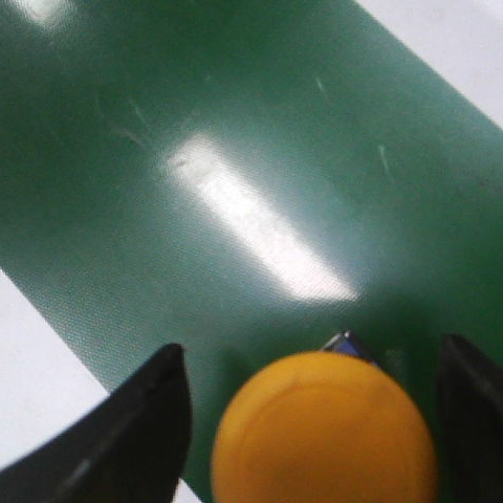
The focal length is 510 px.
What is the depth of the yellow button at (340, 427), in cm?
10.5
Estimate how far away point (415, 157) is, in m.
0.170
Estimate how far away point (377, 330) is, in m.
0.162
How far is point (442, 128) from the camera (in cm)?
17.1
